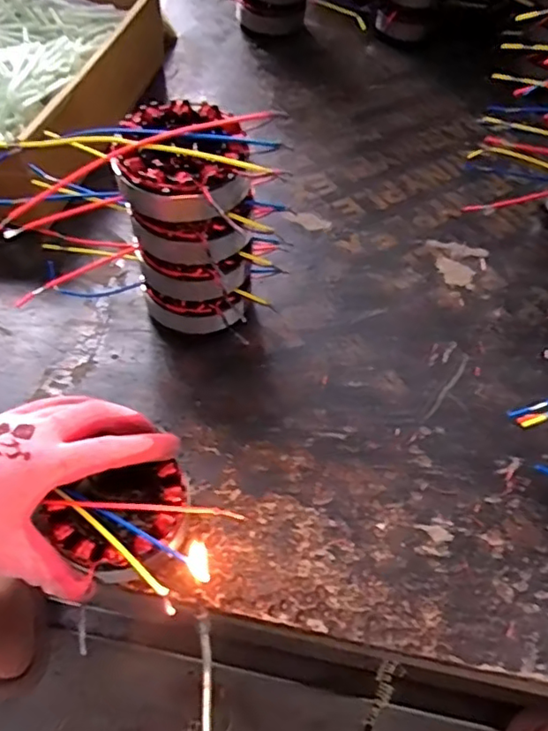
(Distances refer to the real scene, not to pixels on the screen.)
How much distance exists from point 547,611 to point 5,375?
0.411m

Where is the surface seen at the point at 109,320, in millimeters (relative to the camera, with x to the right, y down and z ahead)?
(-134, -37, 475)

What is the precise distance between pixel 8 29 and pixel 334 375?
49.1cm

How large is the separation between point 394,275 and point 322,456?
0.645 ft

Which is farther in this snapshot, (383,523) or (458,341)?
(458,341)

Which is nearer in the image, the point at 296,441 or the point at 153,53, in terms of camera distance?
the point at 296,441

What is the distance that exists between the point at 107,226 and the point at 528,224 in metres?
0.410

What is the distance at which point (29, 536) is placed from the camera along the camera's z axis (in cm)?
31.9

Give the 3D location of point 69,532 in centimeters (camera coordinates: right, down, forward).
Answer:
(-12.1, 9.9, 34.3)

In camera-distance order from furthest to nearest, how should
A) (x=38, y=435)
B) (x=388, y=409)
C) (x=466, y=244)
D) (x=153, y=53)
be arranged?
(x=153, y=53) → (x=466, y=244) → (x=388, y=409) → (x=38, y=435)

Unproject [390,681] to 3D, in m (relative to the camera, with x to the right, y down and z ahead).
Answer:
(0.129, 0.350, 0.639)

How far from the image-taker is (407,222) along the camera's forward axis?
0.564 meters

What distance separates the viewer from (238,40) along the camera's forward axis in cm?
73.1

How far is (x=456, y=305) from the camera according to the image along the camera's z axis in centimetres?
50.6

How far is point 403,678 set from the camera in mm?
646

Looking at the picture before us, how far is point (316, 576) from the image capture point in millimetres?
368

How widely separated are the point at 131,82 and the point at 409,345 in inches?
16.04

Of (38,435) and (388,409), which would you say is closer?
(38,435)

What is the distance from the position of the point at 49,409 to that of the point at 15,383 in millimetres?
98

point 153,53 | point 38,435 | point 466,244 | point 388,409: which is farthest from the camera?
point 153,53

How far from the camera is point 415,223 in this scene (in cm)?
56.5

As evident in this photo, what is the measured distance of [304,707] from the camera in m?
0.768

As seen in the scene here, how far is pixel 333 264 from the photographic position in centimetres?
52.7
